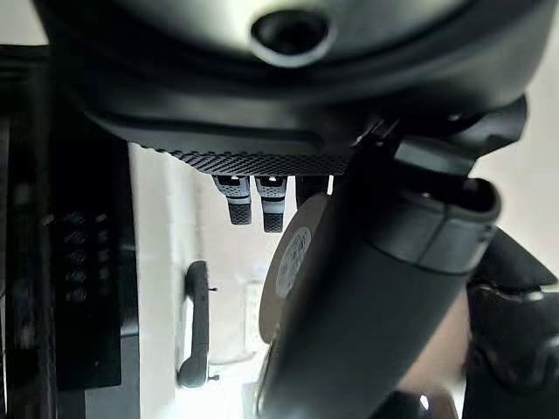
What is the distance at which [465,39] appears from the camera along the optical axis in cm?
4.4

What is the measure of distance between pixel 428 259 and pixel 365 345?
0.121 feet

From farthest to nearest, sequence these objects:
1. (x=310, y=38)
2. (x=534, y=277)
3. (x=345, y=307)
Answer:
(x=534, y=277) > (x=345, y=307) > (x=310, y=38)

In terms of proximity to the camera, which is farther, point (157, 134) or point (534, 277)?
point (534, 277)

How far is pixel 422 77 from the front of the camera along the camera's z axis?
4.8 cm

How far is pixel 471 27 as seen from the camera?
4.3 centimetres

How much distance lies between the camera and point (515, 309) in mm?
116

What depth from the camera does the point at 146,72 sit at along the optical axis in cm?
5.1

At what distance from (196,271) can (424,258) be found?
0.382 meters

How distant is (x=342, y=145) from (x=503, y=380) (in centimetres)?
13.2

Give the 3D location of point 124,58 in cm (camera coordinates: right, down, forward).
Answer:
(-3.1, -3.0, 4.8)

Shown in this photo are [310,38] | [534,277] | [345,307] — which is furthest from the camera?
[534,277]

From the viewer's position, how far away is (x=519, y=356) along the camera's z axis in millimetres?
113

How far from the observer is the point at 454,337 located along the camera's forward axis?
0.122 metres

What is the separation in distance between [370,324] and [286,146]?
2.25 inches

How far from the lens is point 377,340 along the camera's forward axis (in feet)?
0.268

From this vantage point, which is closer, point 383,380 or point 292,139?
point 292,139

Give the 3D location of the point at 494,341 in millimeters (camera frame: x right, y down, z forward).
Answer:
(91, 54, 119)

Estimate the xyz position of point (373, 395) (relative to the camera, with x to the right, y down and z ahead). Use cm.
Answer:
(2.7, 5.8, 8.9)

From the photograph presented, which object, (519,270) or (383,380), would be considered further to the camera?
(519,270)

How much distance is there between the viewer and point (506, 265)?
0.119 metres

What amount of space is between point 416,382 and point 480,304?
4.7cm
